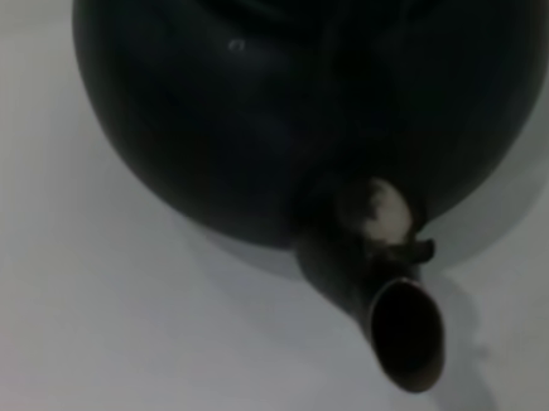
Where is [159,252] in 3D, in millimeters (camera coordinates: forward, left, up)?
(229, 34, -14)

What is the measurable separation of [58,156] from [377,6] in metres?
0.13

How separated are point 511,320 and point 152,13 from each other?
0.13 metres

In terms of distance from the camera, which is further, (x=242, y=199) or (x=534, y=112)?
(x=534, y=112)

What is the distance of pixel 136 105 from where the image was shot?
0.596 feet

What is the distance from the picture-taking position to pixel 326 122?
6.52 inches

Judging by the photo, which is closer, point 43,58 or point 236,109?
point 236,109

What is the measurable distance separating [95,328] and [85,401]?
0.066ft

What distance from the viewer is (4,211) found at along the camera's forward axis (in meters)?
0.23

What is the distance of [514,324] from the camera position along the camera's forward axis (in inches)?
8.61

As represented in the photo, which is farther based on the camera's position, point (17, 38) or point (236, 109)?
point (17, 38)

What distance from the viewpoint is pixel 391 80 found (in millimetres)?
165

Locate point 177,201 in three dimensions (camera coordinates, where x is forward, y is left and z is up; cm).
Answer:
(19.3, 2.4, 0.1)

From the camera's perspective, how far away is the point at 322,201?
0.17 meters

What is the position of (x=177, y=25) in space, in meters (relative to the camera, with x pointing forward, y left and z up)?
(0.170, 0.021, 0.040)

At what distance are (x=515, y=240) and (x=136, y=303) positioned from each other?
114mm

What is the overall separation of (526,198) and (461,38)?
8.3 centimetres

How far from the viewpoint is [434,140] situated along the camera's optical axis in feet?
0.57

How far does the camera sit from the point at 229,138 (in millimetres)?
172

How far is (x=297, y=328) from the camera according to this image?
8.63 inches

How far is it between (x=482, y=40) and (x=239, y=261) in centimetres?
9.6
